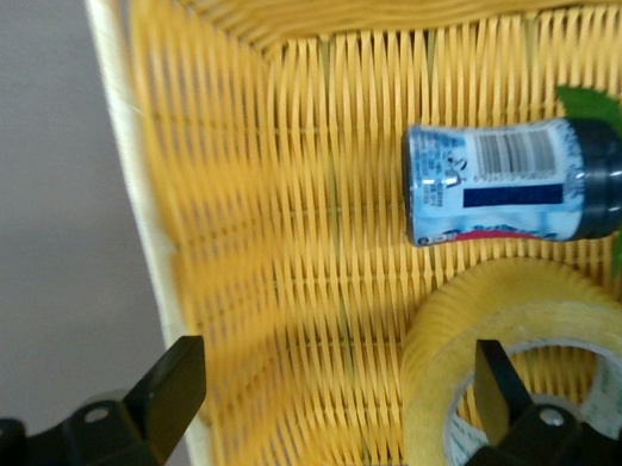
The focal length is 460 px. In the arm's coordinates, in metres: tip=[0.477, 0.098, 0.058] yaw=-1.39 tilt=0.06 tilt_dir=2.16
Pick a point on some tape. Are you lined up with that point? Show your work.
Tape: at (527, 321)
Going straight down, the gripper lands at: (356, 295)
Error right in the picture ≈ 0.066 m
Error up in the picture ≈ 0.008 m (as if seen from straight overhead; perspective puts the point's pixel below the landing spot)
Picture right, in the arm's axes = (cos(yaw), sin(yaw)) = (cos(-1.39), sin(-1.39)) = (0.180, -0.984)
Picture up, in the arm's axes = (-sin(yaw), cos(yaw)) = (0.984, 0.180)
Move = error right · picture right + error up · picture up = 0.066 · (0.180, -0.984) + 0.008 · (0.984, 0.180) = (0.020, -0.064) m
New position = tip + move = (0.477, 0.098) + (0.020, -0.064) = (0.497, 0.034) m
Length of the move = √(0.020² + (-0.064)²) = 0.067 m
Lined up (within 0.02 m)? 0.067 ≥ 0.02, so no
